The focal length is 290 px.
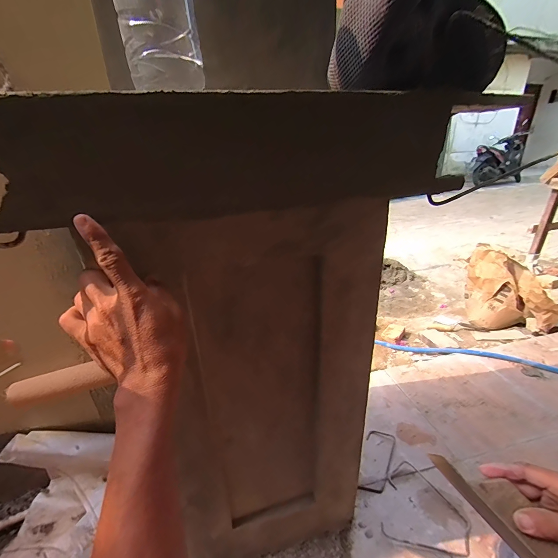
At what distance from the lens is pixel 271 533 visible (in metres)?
0.58

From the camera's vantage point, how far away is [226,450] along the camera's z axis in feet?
1.57

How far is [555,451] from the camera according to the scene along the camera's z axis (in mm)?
785

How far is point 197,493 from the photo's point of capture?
0.49m

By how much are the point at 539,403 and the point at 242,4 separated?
1.27 metres

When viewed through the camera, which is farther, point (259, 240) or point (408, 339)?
point (408, 339)

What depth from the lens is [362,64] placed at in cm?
28.1

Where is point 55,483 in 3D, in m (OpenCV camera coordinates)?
(-0.512, 0.468, 0.668)

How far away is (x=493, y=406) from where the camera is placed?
3.081 ft

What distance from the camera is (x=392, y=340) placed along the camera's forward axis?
1.35 metres

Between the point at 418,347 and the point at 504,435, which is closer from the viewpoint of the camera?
the point at 504,435

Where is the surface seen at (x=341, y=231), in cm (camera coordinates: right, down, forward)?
(7.9, -6.0, 37.1)

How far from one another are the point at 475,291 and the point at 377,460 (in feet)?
3.50

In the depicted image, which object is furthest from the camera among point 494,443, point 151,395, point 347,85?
point 494,443

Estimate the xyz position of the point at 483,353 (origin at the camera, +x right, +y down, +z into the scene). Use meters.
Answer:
(0.799, 0.292, 1.142)

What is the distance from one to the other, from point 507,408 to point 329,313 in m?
0.91

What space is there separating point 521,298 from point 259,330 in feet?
4.73

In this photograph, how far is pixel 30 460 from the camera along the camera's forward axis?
24.44 inches

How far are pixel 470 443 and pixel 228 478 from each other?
710 mm

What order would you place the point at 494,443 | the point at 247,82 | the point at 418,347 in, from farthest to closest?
the point at 418,347
the point at 494,443
the point at 247,82

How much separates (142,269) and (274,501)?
524 millimetres

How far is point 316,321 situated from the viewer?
418 millimetres
